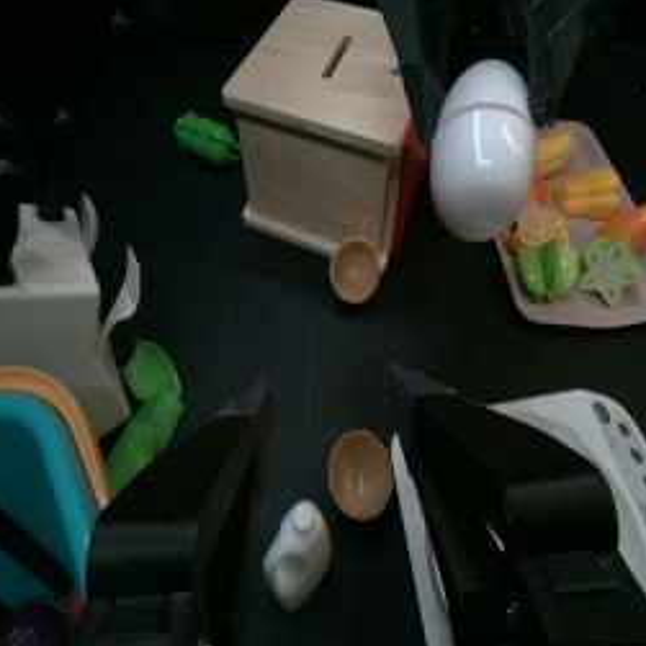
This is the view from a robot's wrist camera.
**Based on this photo, what's the distance between the spot at pixel (377, 559) and the spot at pixel (600, 202)?
A. 39.3 cm
B. 20.0 cm**
A. 39.3 cm

**Find the distance between the spot at pixel (361, 582) and the camera.
A. 28.3 cm
B. 60.7 cm**
A. 28.3 cm

**Quick one: depth of the spot at pixel (564, 274)?
A. 65.0 cm
B. 38.5 cm
C. 22.8 cm**
B. 38.5 cm

**Which one is deeper in the image, the spot at pixel (377, 559) or the spot at pixel (353, 276)?
A. the spot at pixel (377, 559)
B. the spot at pixel (353, 276)**
B. the spot at pixel (353, 276)

**Work out how far the spot at pixel (196, 384) is from the spot at pixel (353, 276).
A. 9.8 cm
B. 27.5 cm
C. 16.4 cm
D. 5.8 cm**
C. 16.4 cm

